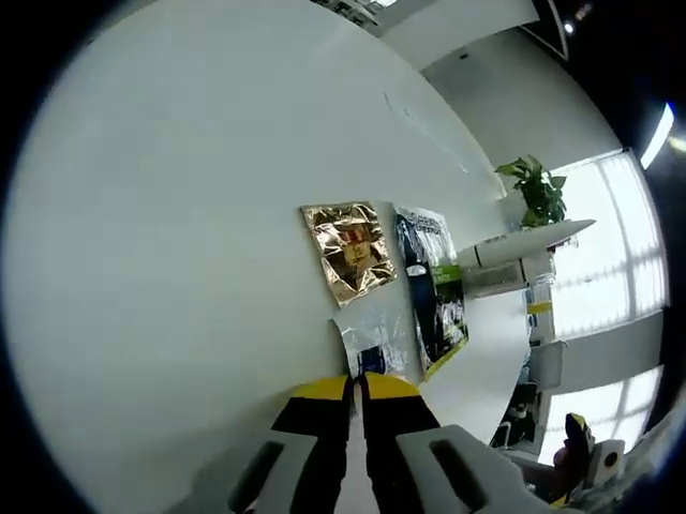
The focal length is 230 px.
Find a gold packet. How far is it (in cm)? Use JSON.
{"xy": [346, 229], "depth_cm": 14.6}
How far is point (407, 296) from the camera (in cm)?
17.5
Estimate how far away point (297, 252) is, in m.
0.119
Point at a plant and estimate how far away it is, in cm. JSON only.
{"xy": [541, 211], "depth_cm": 69.8}
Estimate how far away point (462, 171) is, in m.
0.432
